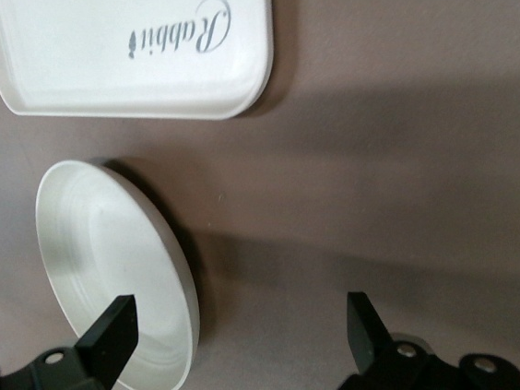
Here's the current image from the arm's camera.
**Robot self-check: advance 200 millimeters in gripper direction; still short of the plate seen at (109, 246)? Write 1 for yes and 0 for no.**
0

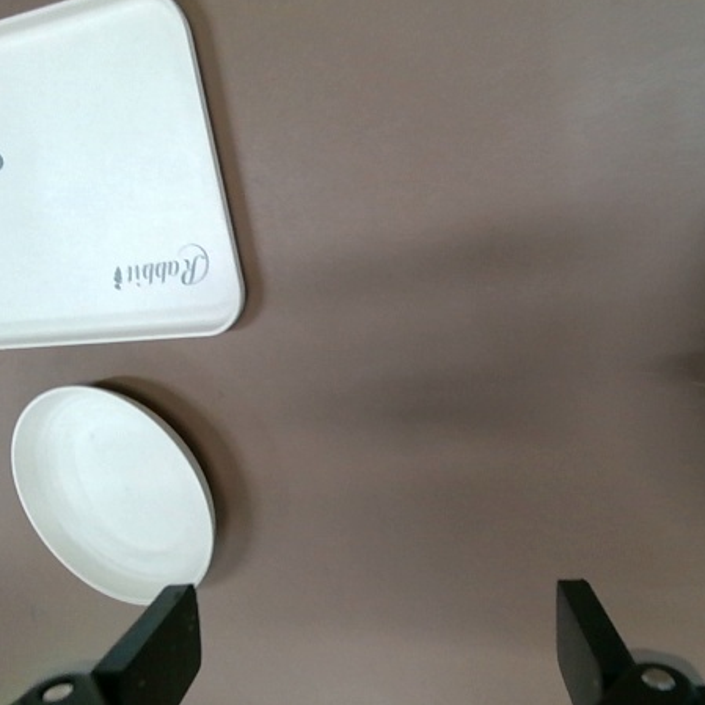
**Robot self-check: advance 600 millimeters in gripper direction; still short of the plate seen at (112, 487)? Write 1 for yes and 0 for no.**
0

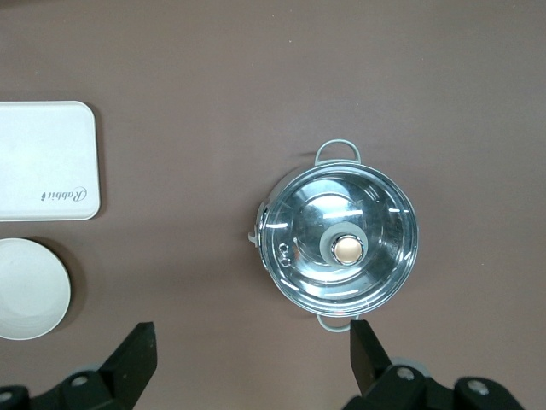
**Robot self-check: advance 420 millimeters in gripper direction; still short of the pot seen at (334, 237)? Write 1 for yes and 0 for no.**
0

